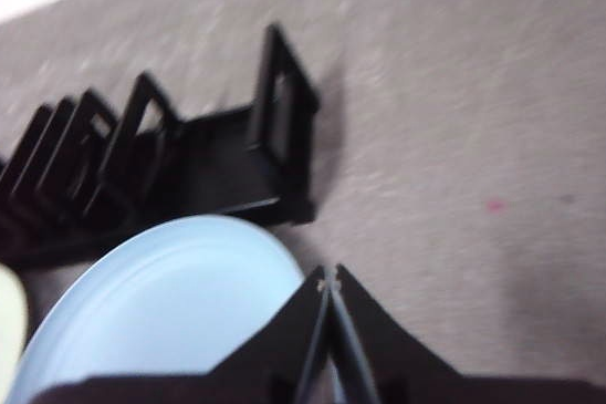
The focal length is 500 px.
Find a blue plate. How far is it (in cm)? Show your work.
Position in the image: (185, 291)
Endpoints: (21, 360), (290, 257)
Span in the image = sqrt((290 - 21)^2 + (360 - 257)^2) = 288 px
Physical span ≈ 18.0 cm
Depth = focal length * physical span / span in the image = 500 * 18.0 / 288 = 31.2 cm
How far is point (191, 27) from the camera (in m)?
0.551
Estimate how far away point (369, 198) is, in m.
0.320
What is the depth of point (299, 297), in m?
0.108
